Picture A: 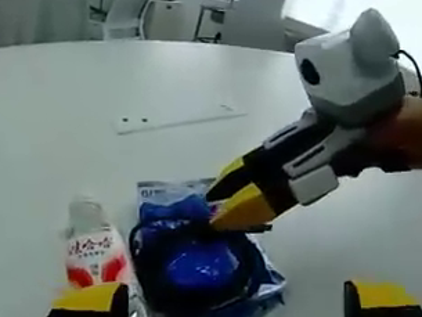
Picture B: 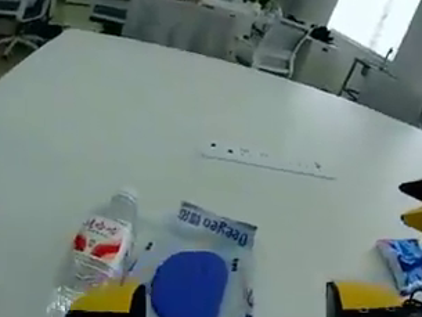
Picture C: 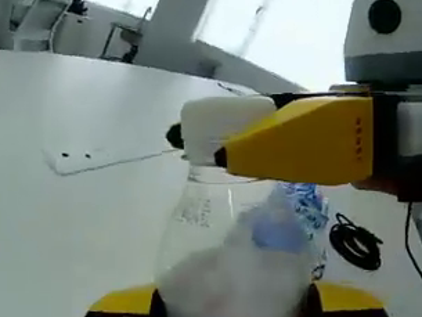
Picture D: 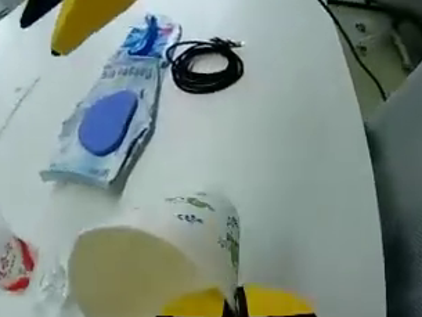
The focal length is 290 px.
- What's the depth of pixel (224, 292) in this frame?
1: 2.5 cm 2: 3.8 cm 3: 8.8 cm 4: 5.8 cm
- 3: 8.8 cm
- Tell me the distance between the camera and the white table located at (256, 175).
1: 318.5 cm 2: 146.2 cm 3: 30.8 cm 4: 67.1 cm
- 3: 30.8 cm
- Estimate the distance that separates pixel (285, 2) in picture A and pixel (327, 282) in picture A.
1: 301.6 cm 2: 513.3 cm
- 1: 301.6 cm
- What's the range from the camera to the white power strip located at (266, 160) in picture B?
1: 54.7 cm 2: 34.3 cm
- 1: 54.7 cm
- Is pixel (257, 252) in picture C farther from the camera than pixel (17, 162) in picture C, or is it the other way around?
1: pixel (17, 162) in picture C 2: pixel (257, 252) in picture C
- 1: pixel (17, 162) in picture C
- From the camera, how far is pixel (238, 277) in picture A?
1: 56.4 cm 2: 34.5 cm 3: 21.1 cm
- 3: 21.1 cm
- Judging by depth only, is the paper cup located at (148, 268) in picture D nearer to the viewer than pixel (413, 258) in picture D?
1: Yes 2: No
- 1: Yes
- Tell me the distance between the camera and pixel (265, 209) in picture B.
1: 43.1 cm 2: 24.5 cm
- 1: 43.1 cm
